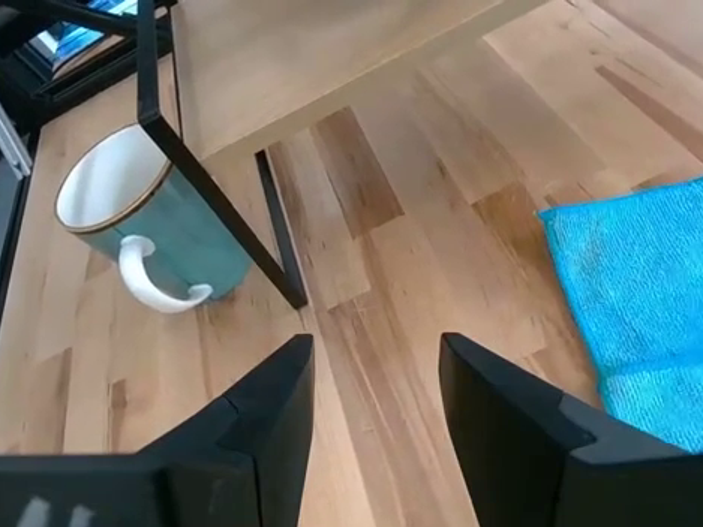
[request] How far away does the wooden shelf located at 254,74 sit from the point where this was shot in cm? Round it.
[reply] 27
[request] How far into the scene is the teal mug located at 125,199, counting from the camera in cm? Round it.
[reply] 33
